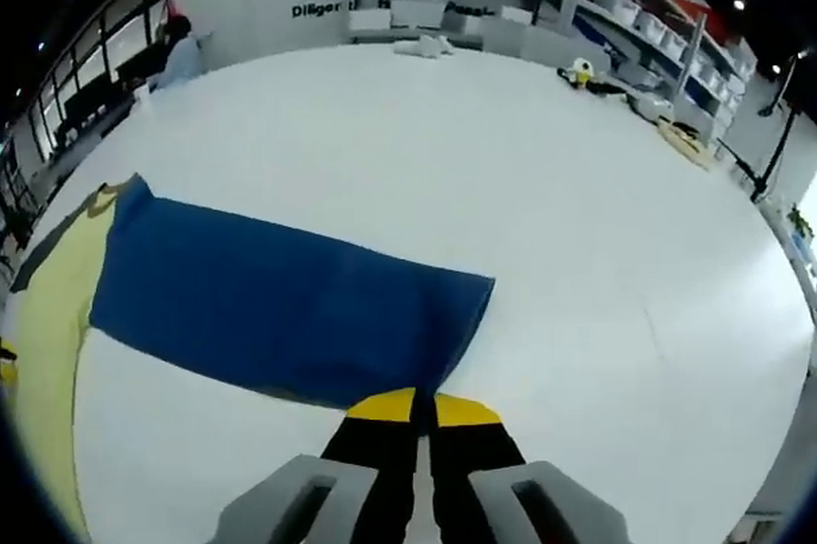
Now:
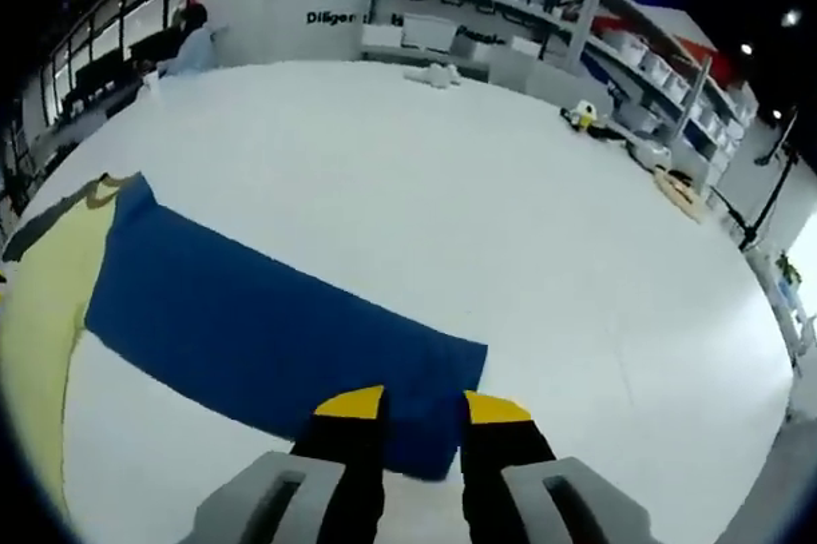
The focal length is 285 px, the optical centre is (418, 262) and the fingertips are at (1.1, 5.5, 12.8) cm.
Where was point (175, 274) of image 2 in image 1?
[177, 256]
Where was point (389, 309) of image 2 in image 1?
[399, 257]
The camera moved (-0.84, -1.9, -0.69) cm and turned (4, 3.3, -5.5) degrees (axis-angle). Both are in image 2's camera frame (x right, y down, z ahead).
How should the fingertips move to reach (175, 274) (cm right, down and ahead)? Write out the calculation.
Same point in image 1: (177, 256)
Lens distortion: noticeable, but triangulation still works here
With the camera's turn undone = (177, 256) rotated by (-4, -3.3, 5.5) degrees = (149, 251)
Disparity in x = 149 - 175 = -26 px
Pixels from centre = 149 - 418 = -269 px
Depth = (focal length * move right - pixels from centre * move ahead) / disparity = (285 * (-0.84) - (-269) * (-0.69)) / (-26) = (-239.4 - 185.61) / (-26) = -425.01 / (-26) = 16.3 cm
Right of the camera ~ -19.1 cm
Down from the camera ~ 0.9 cm
From the fingertips = (right, down, depth) - fingertips = (-19.1, 0.9, 16.3) - (1.1, 5.5, 12.8) = (-20.2, -4.6, 3.5) cm
Between the fingers? no
